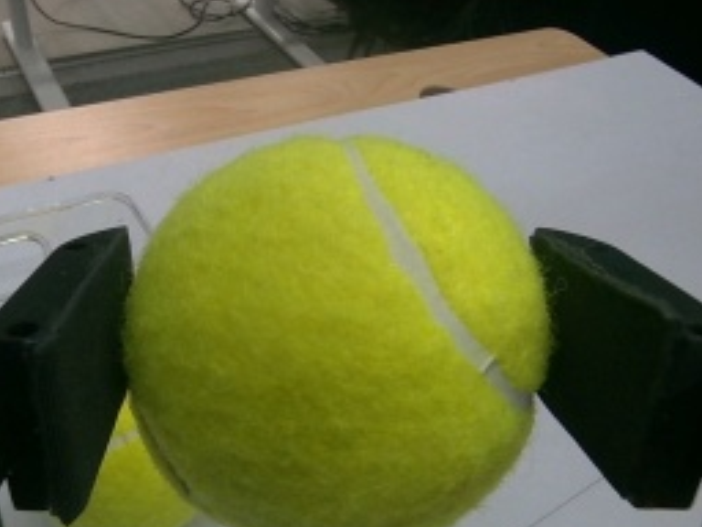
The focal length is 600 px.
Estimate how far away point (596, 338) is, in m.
0.090
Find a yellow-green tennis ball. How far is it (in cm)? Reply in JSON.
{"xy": [335, 317], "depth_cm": 7.8}
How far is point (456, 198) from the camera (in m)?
0.088
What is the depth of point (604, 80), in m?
0.555
